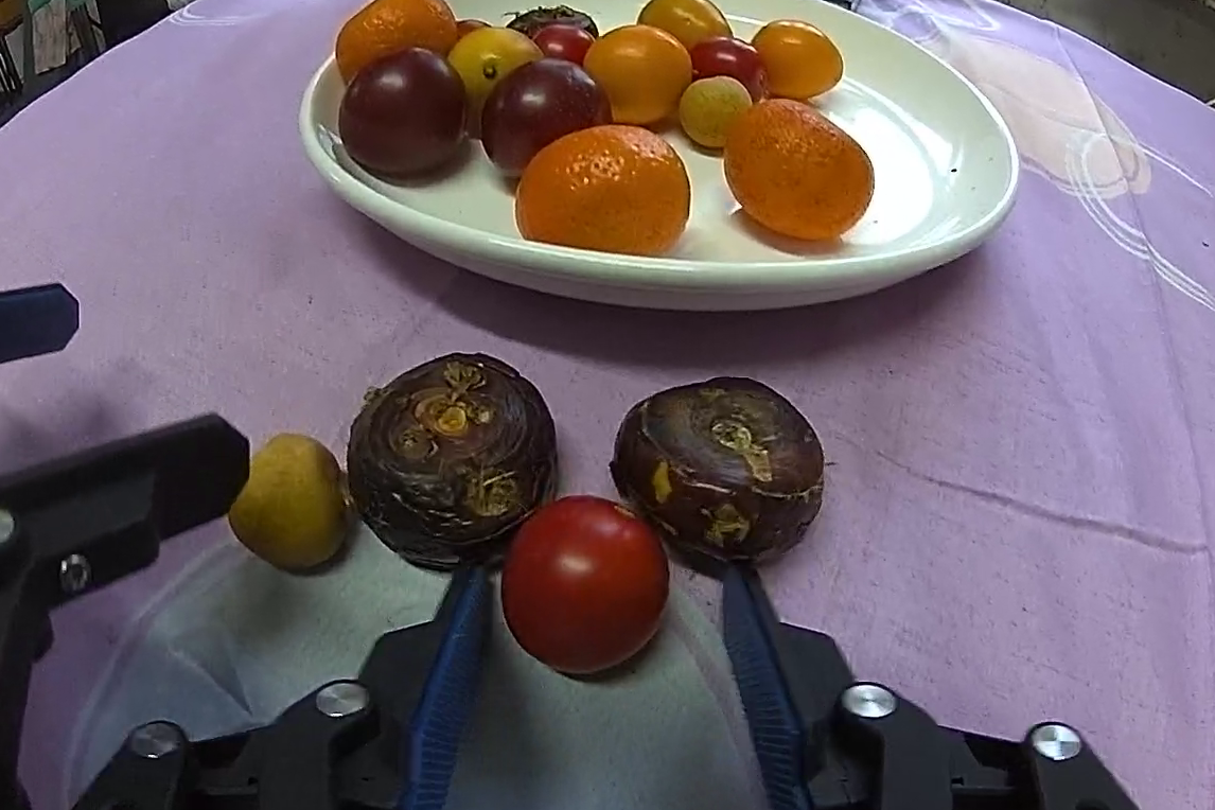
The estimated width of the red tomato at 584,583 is 2.9 centimeters.
